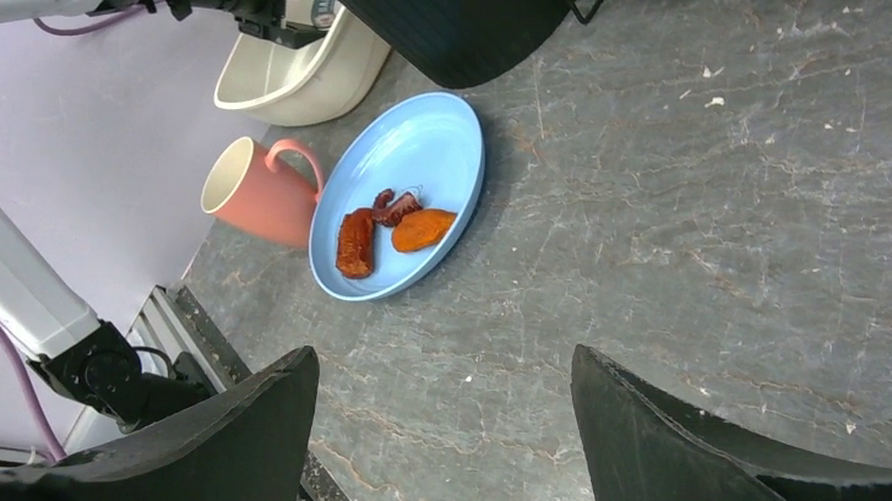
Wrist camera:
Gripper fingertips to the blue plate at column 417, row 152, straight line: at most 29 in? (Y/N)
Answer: Y.
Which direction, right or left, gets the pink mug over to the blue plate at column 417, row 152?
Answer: Right.
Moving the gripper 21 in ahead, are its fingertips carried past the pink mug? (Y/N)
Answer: Y.
